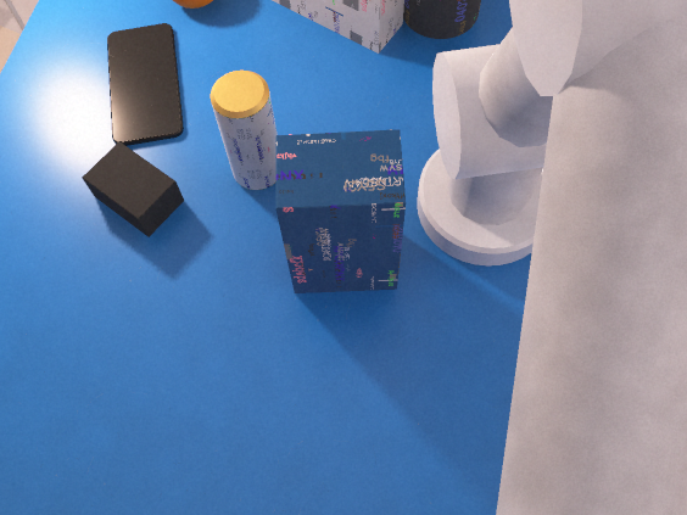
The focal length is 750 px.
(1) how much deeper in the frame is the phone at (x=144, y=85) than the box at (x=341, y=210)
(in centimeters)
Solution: Around 25.1cm
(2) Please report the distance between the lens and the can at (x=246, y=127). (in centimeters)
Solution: Around 66.6cm
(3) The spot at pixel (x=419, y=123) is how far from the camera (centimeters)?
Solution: Around 80.1cm
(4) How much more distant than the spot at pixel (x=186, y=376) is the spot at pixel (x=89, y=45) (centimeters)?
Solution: Around 17.0cm
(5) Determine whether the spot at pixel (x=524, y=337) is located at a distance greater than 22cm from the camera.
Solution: Yes
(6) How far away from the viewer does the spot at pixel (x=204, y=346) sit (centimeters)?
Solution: Around 70.1cm
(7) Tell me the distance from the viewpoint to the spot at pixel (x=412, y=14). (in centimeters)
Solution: Around 82.7cm
